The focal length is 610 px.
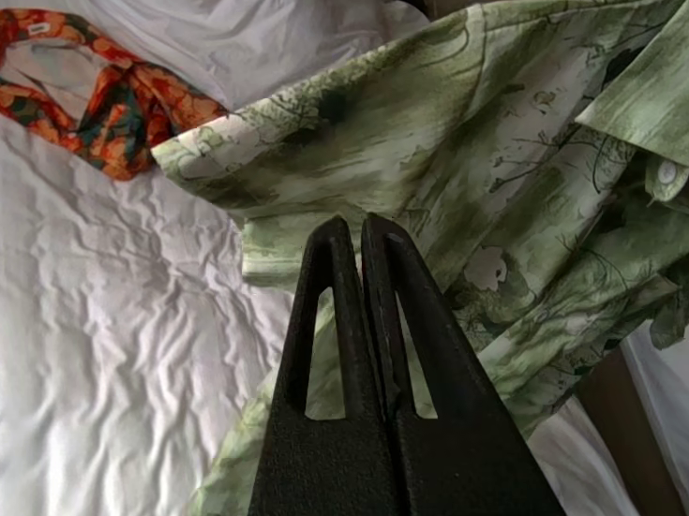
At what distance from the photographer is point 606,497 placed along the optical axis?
95.7 centimetres

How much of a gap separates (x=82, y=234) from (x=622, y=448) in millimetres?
1420

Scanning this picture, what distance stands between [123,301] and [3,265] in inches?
6.68

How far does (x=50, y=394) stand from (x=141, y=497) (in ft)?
0.563

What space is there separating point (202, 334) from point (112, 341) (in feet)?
0.414

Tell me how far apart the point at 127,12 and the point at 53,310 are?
57.7cm

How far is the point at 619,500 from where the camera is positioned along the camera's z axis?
96.7 centimetres

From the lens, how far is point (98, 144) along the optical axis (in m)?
0.986

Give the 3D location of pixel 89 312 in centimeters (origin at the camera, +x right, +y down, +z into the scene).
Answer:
(-35.7, 7.6, 81.7)

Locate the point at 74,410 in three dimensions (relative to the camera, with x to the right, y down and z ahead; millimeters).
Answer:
(-335, 189, 721)

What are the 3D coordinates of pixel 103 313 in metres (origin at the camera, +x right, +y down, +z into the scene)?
(-0.340, 0.077, 0.825)

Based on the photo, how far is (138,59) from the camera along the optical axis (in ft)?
3.475

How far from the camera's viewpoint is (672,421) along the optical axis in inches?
58.57

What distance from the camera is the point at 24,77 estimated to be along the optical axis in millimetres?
1011

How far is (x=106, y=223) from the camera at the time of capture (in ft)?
3.054

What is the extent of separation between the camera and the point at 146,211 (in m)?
0.986

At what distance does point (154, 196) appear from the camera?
1015 mm

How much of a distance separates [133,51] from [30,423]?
0.690 meters
